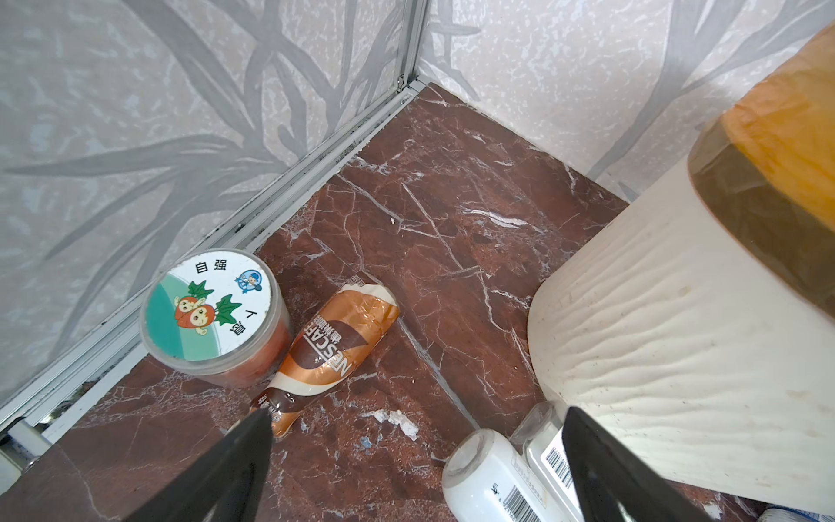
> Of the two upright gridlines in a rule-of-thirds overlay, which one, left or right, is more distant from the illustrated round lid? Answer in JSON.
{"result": "right"}
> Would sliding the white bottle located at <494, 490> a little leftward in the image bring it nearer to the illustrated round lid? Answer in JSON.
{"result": "yes"}
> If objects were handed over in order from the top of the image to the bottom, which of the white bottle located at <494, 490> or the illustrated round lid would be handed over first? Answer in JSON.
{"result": "the illustrated round lid"}
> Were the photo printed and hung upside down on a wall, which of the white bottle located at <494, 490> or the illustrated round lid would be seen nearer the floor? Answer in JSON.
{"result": "the illustrated round lid"}
